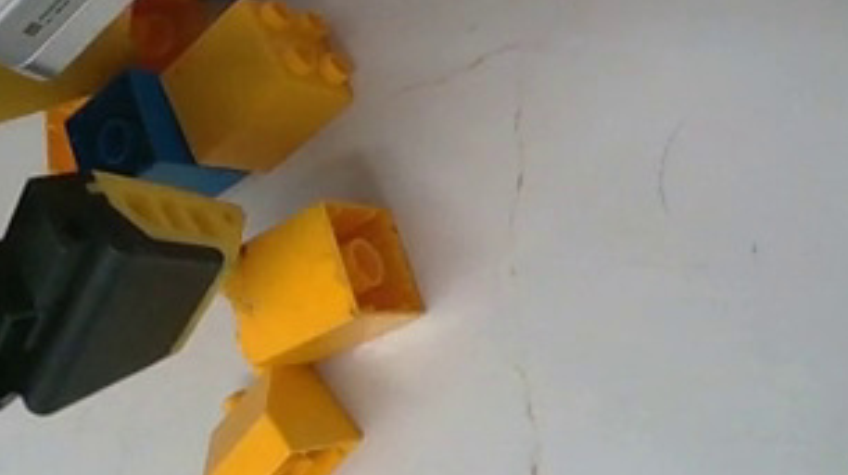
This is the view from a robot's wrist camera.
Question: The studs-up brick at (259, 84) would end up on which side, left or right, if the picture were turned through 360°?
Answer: left

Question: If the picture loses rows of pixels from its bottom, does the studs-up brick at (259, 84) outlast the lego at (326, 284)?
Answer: yes

